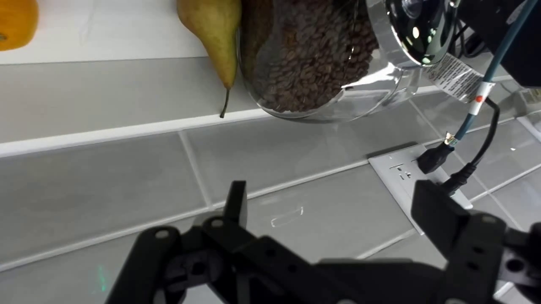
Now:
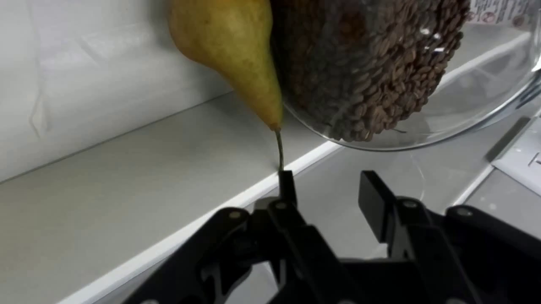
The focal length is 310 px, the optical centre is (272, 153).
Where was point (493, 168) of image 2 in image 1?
[368, 163]
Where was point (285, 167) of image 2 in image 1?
[225, 113]
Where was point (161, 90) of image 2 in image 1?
[164, 40]
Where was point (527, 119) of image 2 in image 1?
[414, 143]
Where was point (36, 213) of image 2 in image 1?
[67, 87]
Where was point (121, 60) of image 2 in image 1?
[143, 13]
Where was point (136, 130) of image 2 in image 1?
[140, 60]
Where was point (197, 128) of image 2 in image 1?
[180, 72]
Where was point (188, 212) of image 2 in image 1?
[155, 116]
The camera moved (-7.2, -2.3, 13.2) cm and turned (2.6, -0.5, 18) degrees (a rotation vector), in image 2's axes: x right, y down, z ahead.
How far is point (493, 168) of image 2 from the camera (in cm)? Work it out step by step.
Match in image 1: (368, 163)
Lens distortion: small
With the camera's turn undone = (368, 163) rotated by (-2.6, 0.5, -18) degrees = (372, 146)
Parallax in x = 372 - 493 = -121 px
Pixels from centre = 372 - 272 = 100 px
Depth = (focal length × move right - pixels from centre × move ahead) / parallax = (310 × (-7.2) - 100 × 13.2) / (-121) = (-2232 - 1320) / (-121) = -3552 / (-121) = 29.4 cm
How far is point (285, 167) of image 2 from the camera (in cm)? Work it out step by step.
Match in image 1: (225, 113)
Lens distortion: small
With the camera's turn undone = (225, 113) rotated by (-2.6, 0.5, -18) degrees = (220, 143)
Parallax in x = 220 - 285 = -65 px
Pixels from centre = 220 - 272 = -52 px
Depth = (focal length × move right - pixels from centre × move ahead) / parallax = (310 × (-7.2) - (-52) × 13.2) / (-65) = (-2232 - (-686.4)) / (-65) = -1545.6 / (-65) = 23.8 cm
